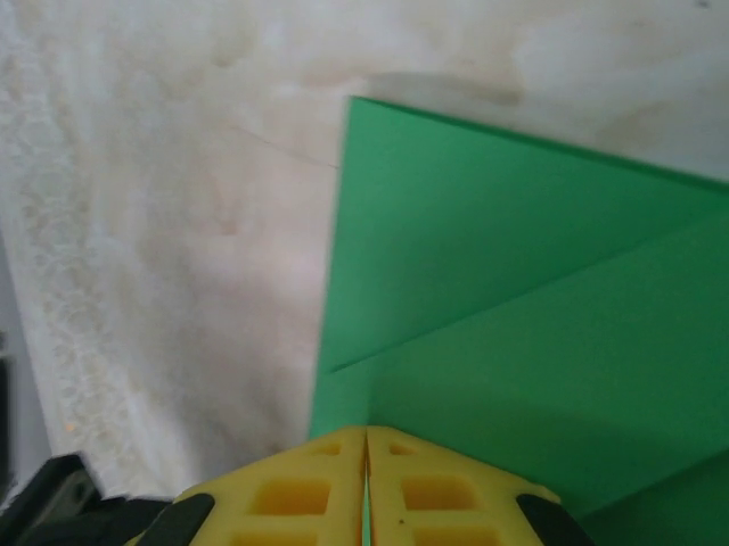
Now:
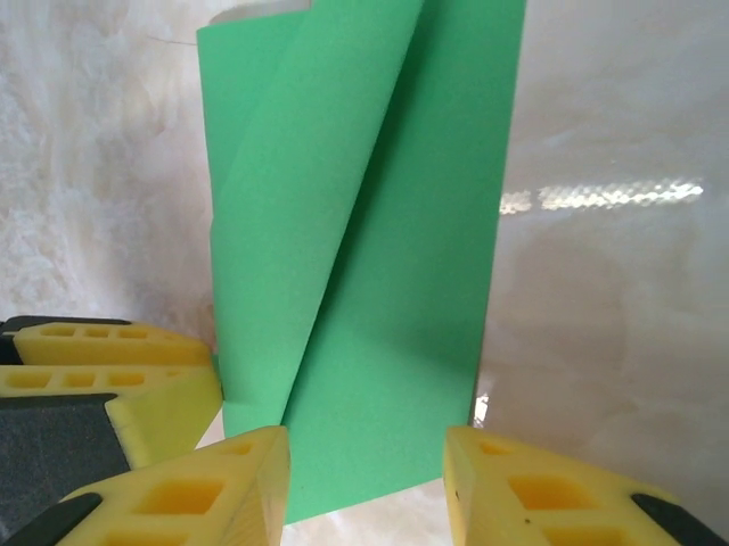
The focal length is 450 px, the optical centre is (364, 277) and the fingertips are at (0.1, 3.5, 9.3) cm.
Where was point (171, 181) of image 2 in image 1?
[235, 291]
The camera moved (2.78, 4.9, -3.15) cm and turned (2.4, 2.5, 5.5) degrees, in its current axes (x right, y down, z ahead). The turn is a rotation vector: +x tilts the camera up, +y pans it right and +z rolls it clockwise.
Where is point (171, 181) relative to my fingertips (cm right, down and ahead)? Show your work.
In image 1: (235, 291)
Lens distortion: small
Without the rotation = (235, 291) rotated by (-2.4, -2.5, -5.5) degrees = (216, 324)
Disparity in y = 324 − 181 = 143 px
Pixels from centre = 324 − 277 = 47 px
Depth = (focal length × move down − pixels from centre × move ahead) ÷ disparity = (450 × 4.9 − 47 × (-3.15)) ÷ 143 = (2205 − (-148.05)) ÷ 143 = 2353.05 ÷ 143 = 16.5 cm
Right of the camera = (x − centre x) × depth ÷ focal length = (171 − 364) × 16.5 ÷ 450 = -7.1 cm
Down from the camera = (y − centre y) × depth ÷ focal length = (181 − 277) × 16.5 ÷ 450 = -3.5 cm
From the fingertips = (right, down, depth) − fingertips = (-7.1, -3.5, 16.5) − (0.1, 3.5, 9.3) = (-7.2, -7.0, 7.2) cm
Is that point where the fingertips would close? no
